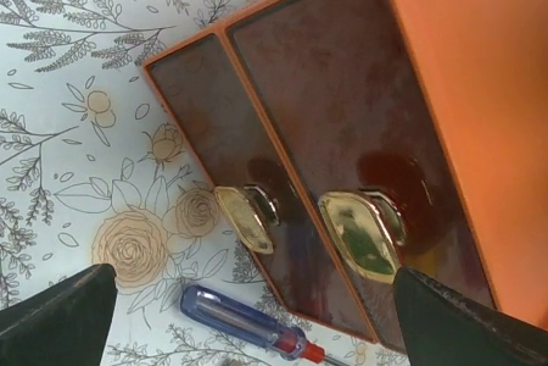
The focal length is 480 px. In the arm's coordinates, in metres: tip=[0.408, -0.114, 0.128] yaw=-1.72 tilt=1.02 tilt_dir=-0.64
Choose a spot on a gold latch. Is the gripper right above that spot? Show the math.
Gold latch: pixel (363, 221)
Where the gripper would land: (127, 251)
Offset right in the image ~ 0.040 m
Offset up in the image ~ 0.017 m
Image right, in the arm's axes = (cos(yaw), sin(yaw)) = (cos(-1.72), sin(-1.72)) = (-0.149, -0.989)
Image up, in the arm's axes = (-sin(yaw), cos(yaw)) = (0.989, -0.149)
Move = offset right * image right + offset up * image up = 0.040 * (-0.149, -0.989) + 0.017 * (0.989, -0.149) = (0.011, -0.042) m
Target = tip + move = (0.408, -0.114) + (0.011, -0.042) = (0.419, -0.156) m
Length of the move = sqrt(0.011**2 + (-0.042)**2) = 0.043 m
Lined up (within 0.02 m)? 0.043 >= 0.02, so no
